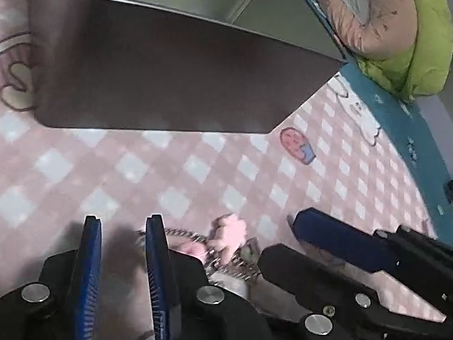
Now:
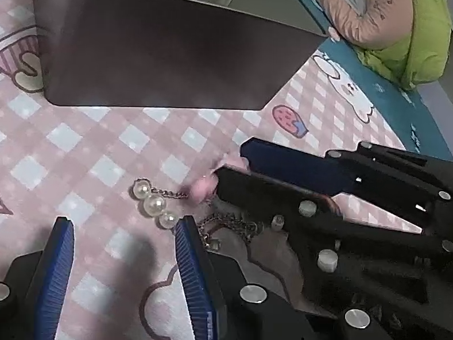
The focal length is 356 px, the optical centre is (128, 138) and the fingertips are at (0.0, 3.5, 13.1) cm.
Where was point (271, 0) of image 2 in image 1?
[286, 20]
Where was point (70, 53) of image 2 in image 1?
[66, 69]
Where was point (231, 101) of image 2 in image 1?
[238, 125]
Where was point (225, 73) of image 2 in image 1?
[233, 94]
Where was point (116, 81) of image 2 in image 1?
[114, 101]
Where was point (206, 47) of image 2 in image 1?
[215, 67]
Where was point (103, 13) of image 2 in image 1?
[104, 28]
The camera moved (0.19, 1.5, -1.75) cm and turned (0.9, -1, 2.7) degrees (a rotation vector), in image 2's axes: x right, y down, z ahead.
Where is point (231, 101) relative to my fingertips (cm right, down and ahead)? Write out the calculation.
Match in image 1: (238, 125)
Lens distortion: small
Corrected for the turn = (238, 125) rotated by (-0.9, 1, -2.7) degrees = (244, 125)
Shift in y = 125 - 101 = 24 px
Pixels from centre = 125 - 138 = -13 px
Depth = (focal length * move down - pixels from centre * move ahead) / shift = (356 * 1.5 - (-13) * (-1.75)) / 24 = (534 - 22.75) / 24 = 511.25 / 24 = 21.3 cm
Right of the camera ≈ 6.4 cm
Down from the camera ≈ -2.2 cm
Offset = (right, down, depth) - fingertips = (6.4, -2.2, 21.3) - (0.0, 3.5, 13.1) = (6.4, -5.7, 8.2) cm
Would closing now pinch that exact spot? no
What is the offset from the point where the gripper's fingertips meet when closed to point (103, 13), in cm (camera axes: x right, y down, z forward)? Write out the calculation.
Match in image 1: (104, 28)
Lens distortion: too large to triangulate
Depth ≈ 12.7 cm
Right of the camera ≈ -0.9 cm
Down from the camera ≈ -4.7 cm
Offset = (right, down, depth) - fingertips = (-0.9, -4.7, 12.7) - (0.0, 3.5, 13.1) = (-0.9, -8.2, -0.4) cm
Would closing now pinch that exact spot? no
